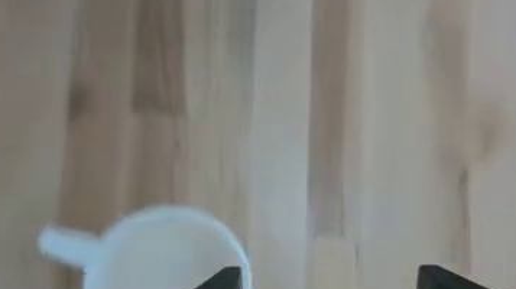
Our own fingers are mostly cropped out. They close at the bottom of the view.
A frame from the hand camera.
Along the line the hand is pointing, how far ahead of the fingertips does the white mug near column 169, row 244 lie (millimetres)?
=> 128 millimetres in the pointing direction.
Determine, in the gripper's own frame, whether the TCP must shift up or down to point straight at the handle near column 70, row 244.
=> Go down.
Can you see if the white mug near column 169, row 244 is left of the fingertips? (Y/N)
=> Y
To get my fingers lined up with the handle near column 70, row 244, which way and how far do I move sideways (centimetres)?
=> It comes to 12.7 centimetres left.
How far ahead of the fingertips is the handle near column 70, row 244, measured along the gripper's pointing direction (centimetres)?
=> Still 13.1 centimetres.
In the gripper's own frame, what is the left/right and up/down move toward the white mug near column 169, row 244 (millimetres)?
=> It's 71 millimetres left and 53 millimetres down.
